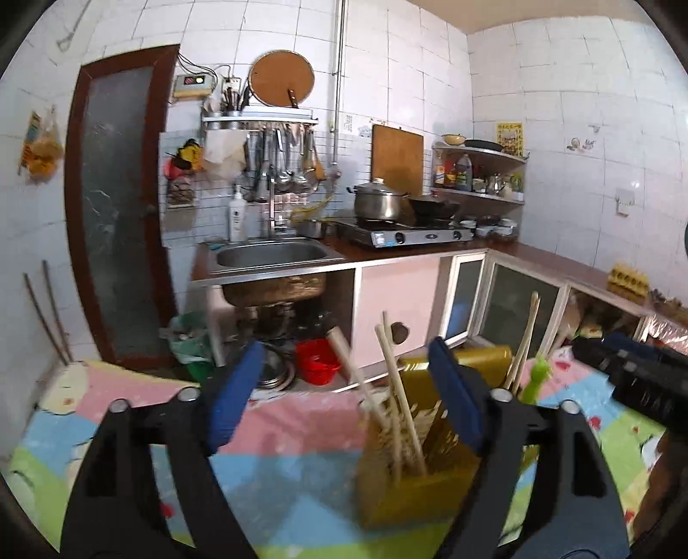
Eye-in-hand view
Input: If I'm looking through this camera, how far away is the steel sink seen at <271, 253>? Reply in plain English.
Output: Its depth is about 110.8 cm.
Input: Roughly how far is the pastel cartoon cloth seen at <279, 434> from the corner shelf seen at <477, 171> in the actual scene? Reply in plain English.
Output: They're about 203.5 cm apart.
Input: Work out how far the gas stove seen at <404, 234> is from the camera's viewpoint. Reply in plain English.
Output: Roughly 119.1 cm from the viewpoint.
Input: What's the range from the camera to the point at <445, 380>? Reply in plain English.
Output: Depth: 9.2 cm.
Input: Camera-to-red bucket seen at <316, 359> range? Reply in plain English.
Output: 123.6 cm or so.
